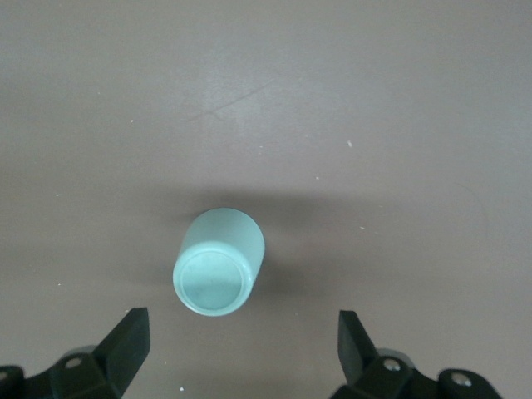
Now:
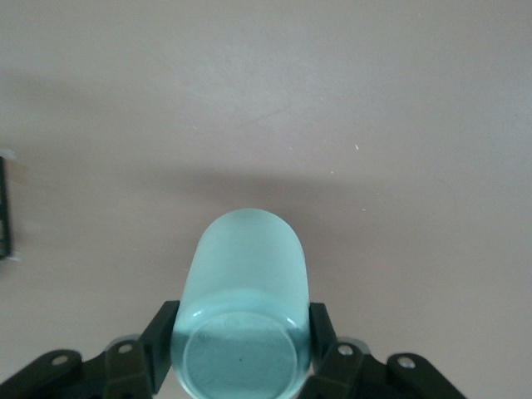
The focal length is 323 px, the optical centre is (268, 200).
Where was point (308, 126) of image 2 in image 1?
[283, 117]
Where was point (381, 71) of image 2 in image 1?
[378, 42]
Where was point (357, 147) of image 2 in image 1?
[349, 144]
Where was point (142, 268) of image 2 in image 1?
[68, 310]
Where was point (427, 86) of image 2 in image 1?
[441, 59]
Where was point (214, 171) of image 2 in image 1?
[159, 179]
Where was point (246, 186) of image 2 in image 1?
[202, 199]
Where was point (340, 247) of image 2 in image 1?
[332, 279]
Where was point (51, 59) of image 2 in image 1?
out of view
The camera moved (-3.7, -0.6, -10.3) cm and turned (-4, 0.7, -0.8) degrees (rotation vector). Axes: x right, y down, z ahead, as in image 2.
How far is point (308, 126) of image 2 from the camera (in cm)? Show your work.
In image 1: (283, 117)
Lens distortion: small
Corrected for the turn = (283, 117) rotated by (4, -0.7, 0.8) degrees = (281, 93)
Shift in y = 93 - 126 = -33 px
Pixels from centre = 93 - 200 = -107 px
Depth = (focal length · move down - pixels from centre · move ahead) / shift = (323 · (-0.6) - (-107) · (-10.3)) / (-33) = (-193.8 - 1102.1) / (-33) = -1295.9 / (-33) = 39.3 cm
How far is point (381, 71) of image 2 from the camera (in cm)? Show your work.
In image 1: (378, 42)
Lens distortion: small
Corrected for the turn = (378, 42) rotated by (4, -0.7, 0.8) degrees = (380, 15)
Shift in y = 15 - 71 = -56 px
Pixels from centre = 15 - 200 = -185 px
Depth = (focal length · move down - pixels from centre · move ahead) / shift = (323 · (-0.6) - (-185) · (-10.3)) / (-56) = (-193.8 - 1905.5) / (-56) = -2099.3 / (-56) = 37.5 cm
